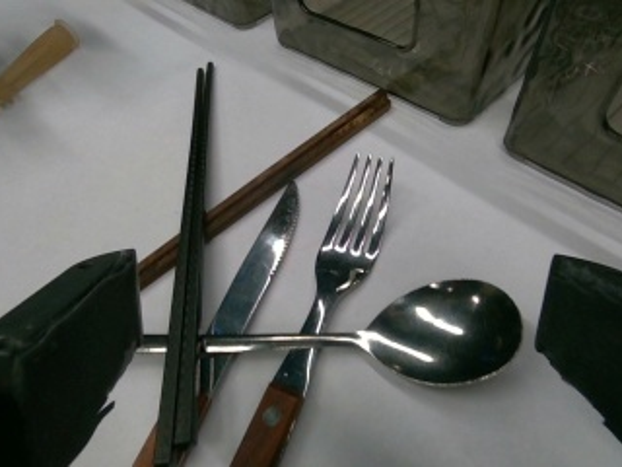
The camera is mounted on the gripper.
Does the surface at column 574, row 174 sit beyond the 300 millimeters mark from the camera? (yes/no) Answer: No
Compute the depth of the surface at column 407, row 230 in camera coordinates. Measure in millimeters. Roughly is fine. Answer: 186 millimeters
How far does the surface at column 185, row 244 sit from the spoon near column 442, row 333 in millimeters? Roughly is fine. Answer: 109 millimeters
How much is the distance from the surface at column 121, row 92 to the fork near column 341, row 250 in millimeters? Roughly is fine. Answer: 199 millimeters
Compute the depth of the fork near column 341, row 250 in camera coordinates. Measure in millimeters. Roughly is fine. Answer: 181 millimeters
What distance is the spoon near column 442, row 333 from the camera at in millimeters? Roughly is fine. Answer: 139 millimeters
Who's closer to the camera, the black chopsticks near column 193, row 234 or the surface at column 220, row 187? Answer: The black chopsticks near column 193, row 234
